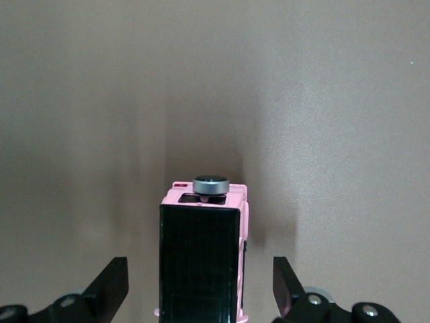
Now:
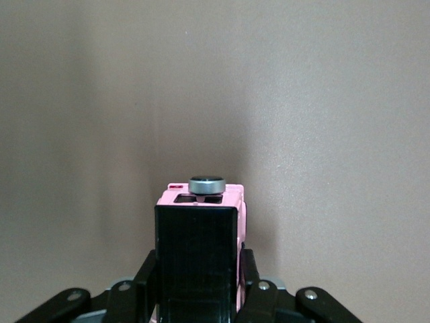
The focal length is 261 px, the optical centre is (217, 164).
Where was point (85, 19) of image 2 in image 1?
[98, 198]
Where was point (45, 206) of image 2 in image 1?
out of view
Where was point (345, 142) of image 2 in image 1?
out of view
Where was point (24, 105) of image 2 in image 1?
[42, 268]
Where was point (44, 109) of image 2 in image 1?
[59, 273]
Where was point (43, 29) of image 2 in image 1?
[60, 204]
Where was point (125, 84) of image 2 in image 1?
[134, 259]
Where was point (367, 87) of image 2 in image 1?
[361, 283]
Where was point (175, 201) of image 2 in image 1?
moved
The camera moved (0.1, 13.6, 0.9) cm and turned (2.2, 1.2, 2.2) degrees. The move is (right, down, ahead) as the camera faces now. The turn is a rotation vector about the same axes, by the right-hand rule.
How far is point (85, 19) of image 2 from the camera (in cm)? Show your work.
Same point in image 1: (98, 198)
Lens distortion: small
With the camera's turn undone = (98, 198) rotated by (-2.2, -1.2, -2.2) degrees = (92, 213)
Parallax in y = 213 - 19 = 194 px
Pixels from centre = 213 - 164 = 49 px
Depth = (focal length * move down - pixels from centre * move ahead) / parallax = (261 * 13.6 - 49 * 0.9) / 194 = (3549.6 - 44.1) / 194 = 3505.5 / 194 = 18.1 cm
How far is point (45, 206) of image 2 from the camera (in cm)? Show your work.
Same point in image 1: out of view, so can't triangulate
Depth by eye: about 18.9 cm
